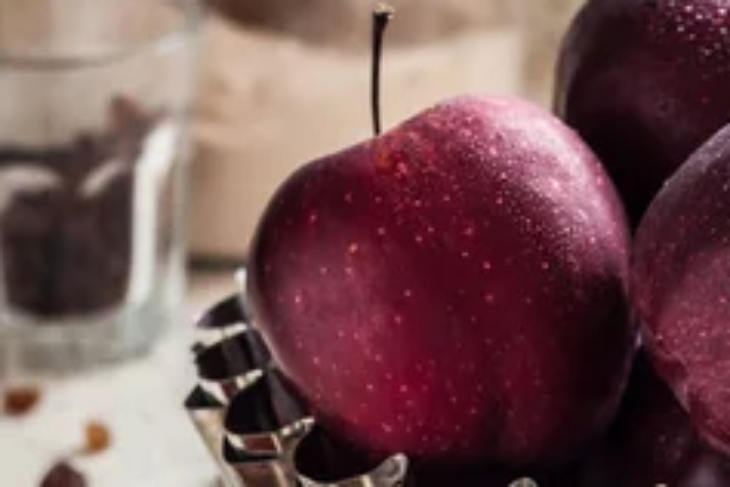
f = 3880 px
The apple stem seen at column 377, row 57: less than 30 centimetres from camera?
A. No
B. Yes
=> A.
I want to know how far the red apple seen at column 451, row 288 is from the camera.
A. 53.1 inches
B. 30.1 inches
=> B.
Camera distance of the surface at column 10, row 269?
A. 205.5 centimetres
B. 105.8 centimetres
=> B.
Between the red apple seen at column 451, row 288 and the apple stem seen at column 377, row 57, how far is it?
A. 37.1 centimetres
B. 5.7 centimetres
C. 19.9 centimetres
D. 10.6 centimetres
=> B.
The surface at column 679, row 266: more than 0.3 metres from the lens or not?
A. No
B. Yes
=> B.
